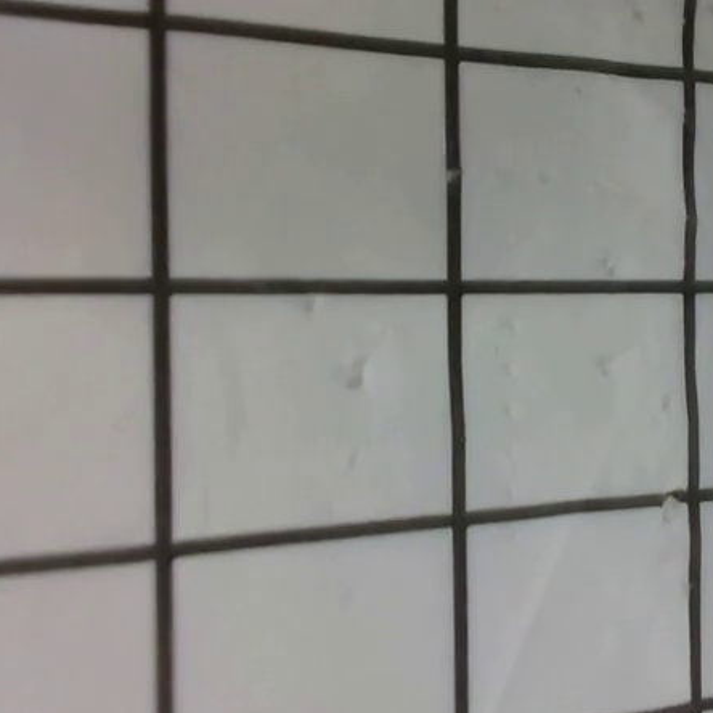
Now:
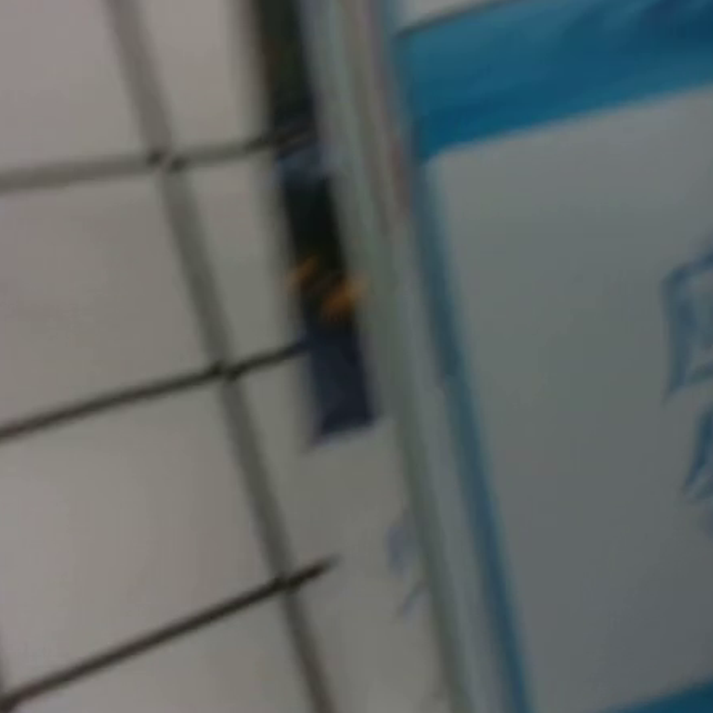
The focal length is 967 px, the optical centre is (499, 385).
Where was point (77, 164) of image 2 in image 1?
out of view
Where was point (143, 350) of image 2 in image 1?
out of view
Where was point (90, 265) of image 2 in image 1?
out of view
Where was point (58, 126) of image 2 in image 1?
out of view
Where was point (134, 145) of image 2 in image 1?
out of view
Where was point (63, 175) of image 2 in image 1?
out of view
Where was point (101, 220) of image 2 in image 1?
out of view
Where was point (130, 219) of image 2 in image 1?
out of view
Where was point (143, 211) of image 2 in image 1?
out of view
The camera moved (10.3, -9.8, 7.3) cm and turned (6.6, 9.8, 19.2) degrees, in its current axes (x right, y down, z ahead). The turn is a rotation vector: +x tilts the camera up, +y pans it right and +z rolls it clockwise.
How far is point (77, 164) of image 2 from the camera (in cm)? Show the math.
In image 1: out of view, so can't triangulate
Estimated depth ≈ 19.4 cm
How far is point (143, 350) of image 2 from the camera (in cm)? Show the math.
In image 1: out of view, so can't triangulate
Estimated depth ≈ 19.2 cm
